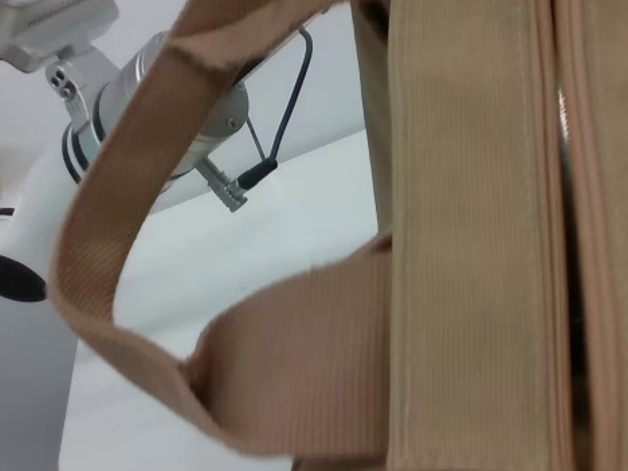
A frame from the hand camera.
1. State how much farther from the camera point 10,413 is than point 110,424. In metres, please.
Taking point 110,424 as the reference, point 10,413 is farther away by 0.342 m.
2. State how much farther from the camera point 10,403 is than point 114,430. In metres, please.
Taking point 114,430 as the reference, point 10,403 is farther away by 0.344 m.
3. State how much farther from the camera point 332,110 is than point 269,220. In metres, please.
Taking point 269,220 as the reference, point 332,110 is farther away by 0.147 m.
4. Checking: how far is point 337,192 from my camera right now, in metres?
The z-distance from the camera to point 337,192 is 0.692 m.
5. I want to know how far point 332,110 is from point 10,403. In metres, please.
The direct distance between point 332,110 and point 10,403 works out to 0.441 m.
